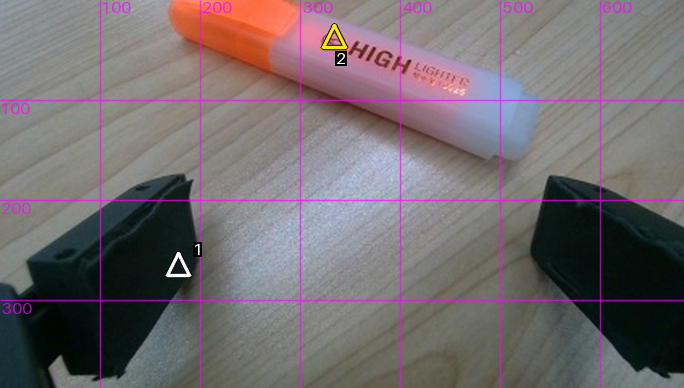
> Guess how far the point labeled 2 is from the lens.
10.7 centimeters
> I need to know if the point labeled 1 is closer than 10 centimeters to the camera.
yes
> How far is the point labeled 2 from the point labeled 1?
7.9 centimeters
